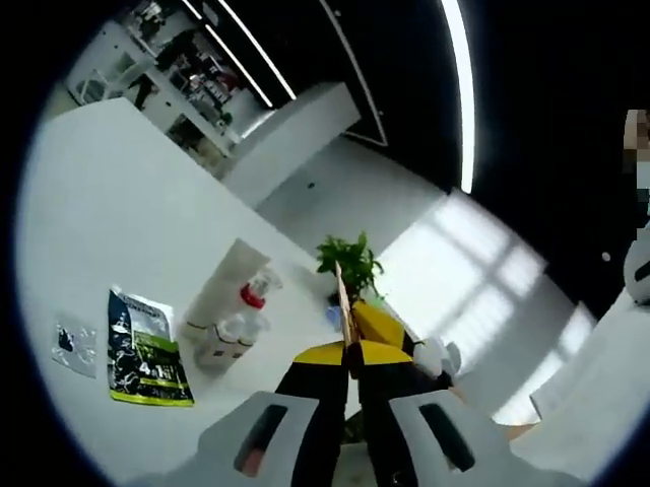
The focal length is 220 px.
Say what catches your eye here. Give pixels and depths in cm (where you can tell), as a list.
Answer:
- small clear jar [218, 345]
- green potted plant [350, 264]
- white tube [225, 279]: 23.7 cm
- small clear packet [73, 345]
- red cap [251, 302]: 26.9 cm
- white table [122, 203]

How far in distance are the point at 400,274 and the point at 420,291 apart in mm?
313

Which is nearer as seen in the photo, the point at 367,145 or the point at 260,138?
the point at 260,138

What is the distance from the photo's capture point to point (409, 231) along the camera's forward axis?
2.581 metres

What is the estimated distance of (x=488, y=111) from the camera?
1593 mm

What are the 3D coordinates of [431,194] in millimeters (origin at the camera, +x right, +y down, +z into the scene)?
(1146, -751, 2676)

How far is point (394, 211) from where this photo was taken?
108.05 inches

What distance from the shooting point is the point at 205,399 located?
185mm

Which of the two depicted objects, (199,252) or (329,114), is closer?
(199,252)

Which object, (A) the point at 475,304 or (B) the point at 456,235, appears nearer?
(A) the point at 475,304

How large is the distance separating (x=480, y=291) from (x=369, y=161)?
2.493 metres

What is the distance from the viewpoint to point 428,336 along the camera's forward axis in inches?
80.63

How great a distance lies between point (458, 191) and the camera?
2564mm

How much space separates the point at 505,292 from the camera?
1.896 m

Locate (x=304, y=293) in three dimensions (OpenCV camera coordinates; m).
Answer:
(-0.182, 0.190, 0.912)

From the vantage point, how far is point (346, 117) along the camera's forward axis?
105.02 inches

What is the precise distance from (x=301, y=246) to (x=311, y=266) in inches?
61.91

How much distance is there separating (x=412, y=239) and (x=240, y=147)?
260.5cm
